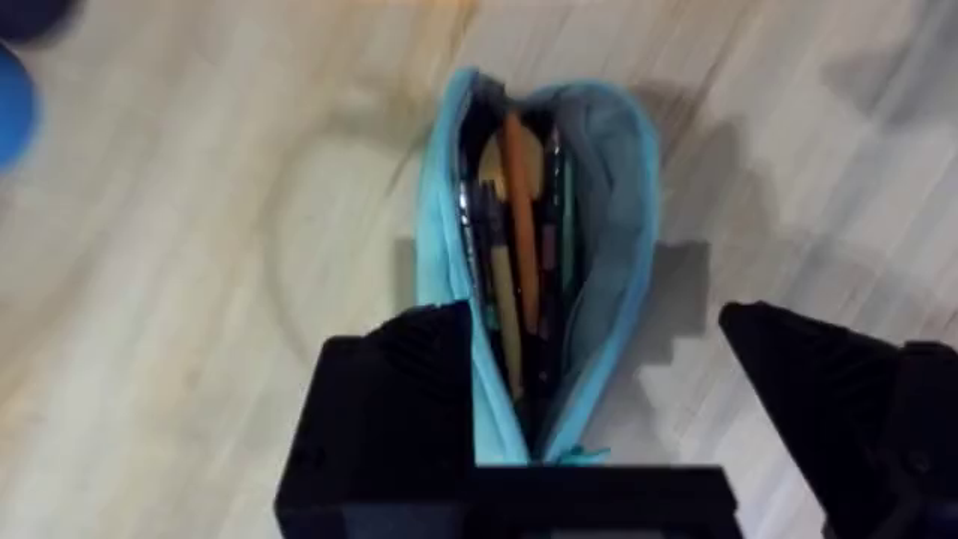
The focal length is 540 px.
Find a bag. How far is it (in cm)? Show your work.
Location: (603, 125)
Endpoints: (416, 260), (649, 283)
Apparent span = sqrt((649 - 416)**2 + (283 - 260)**2) = 234 px
Real span ~ 11.0 cm
Distance = focal length * real span / apparent span = 540 * 11.0 / 234 = 25.4 cm
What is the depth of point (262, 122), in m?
0.31
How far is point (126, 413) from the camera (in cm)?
33.6
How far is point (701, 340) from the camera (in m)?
0.33
